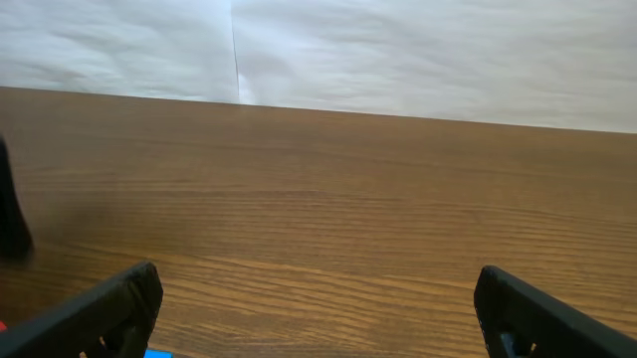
the spot at [540, 241]–the spot at [497, 344] distance (cm): 32.9
distant one of the spot at [40, 77], the spot at [540, 241]: spot at [40, 77]
distance from camera to the spot at [251, 94] (cm): 63.2
the spot at [420, 175] distance from lens (cm): 45.2
the spot at [497, 344] camera range (cm): 8.7
lens-to-spot at [74, 170] distance (cm): 43.6
